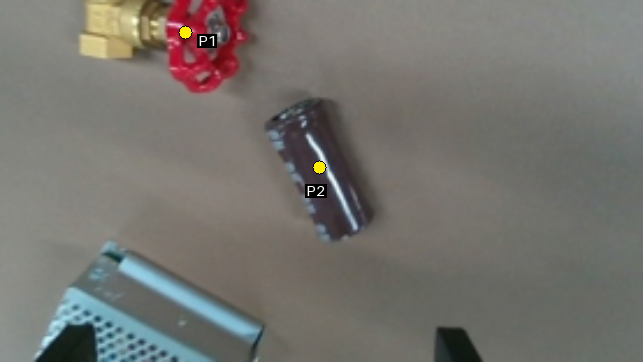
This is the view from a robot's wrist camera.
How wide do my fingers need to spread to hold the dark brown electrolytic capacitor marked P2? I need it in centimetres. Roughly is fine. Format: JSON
{"answer_cm": 3}
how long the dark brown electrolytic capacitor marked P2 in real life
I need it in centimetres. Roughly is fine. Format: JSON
{"answer_cm": 7}
